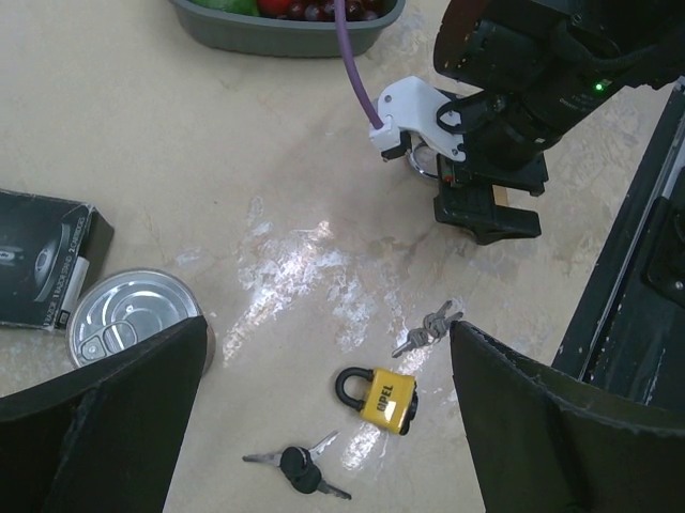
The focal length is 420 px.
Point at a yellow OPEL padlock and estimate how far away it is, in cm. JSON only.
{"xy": [389, 405], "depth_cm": 34.2}
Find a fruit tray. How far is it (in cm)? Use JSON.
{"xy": [217, 29], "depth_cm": 40.3}
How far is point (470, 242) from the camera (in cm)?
43.9
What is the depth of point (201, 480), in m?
0.321
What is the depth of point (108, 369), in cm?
9.5
